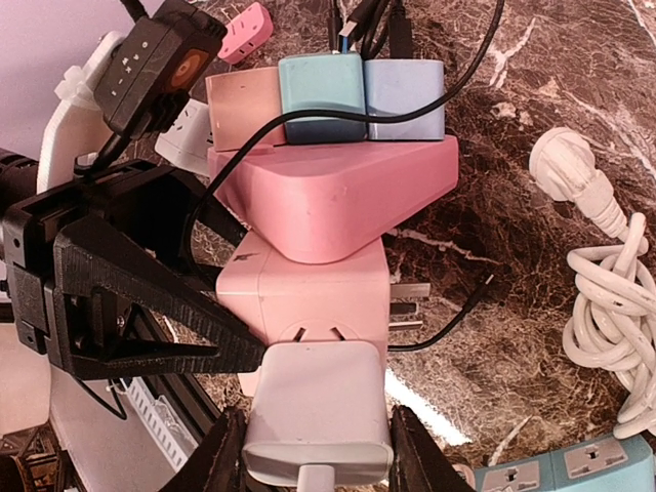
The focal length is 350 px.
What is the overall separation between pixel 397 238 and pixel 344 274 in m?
0.120

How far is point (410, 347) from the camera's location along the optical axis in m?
0.204

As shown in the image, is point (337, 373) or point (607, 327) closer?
point (337, 373)

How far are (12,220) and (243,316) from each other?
0.297ft

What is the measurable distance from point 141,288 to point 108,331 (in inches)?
1.39

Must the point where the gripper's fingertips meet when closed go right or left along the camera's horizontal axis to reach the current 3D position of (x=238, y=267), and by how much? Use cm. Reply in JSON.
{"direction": "left", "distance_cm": 2.9}

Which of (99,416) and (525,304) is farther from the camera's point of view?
(99,416)

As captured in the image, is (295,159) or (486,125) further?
(486,125)

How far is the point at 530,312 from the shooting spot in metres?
0.177

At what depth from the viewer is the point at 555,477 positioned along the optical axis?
0.127 metres

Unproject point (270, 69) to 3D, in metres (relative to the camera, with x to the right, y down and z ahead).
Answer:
(-0.025, -0.091, 0.164)

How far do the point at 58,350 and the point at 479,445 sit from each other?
0.754 feet

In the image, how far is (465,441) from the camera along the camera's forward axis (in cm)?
18.5

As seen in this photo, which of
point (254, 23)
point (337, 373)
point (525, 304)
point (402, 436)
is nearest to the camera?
point (402, 436)

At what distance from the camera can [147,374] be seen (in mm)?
119

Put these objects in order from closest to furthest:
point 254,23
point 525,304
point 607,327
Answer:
point 607,327
point 525,304
point 254,23

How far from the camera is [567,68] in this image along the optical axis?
170 mm

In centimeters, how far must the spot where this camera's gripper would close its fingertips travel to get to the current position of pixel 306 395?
1.0

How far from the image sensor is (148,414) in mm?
352

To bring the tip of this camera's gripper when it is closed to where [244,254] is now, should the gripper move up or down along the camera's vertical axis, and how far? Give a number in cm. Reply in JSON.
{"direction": "up", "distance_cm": 4.9}

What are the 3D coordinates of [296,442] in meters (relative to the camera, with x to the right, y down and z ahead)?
(-0.006, 0.050, 0.080)

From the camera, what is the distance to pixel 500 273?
18.8 cm

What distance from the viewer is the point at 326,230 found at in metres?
0.116

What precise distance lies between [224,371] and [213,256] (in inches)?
8.15

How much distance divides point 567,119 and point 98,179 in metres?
0.258

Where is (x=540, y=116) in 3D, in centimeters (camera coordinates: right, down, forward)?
(14.0, -8.2, 18.0)

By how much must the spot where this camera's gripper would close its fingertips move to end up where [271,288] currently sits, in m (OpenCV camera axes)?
(-0.016, -0.038, 0.020)
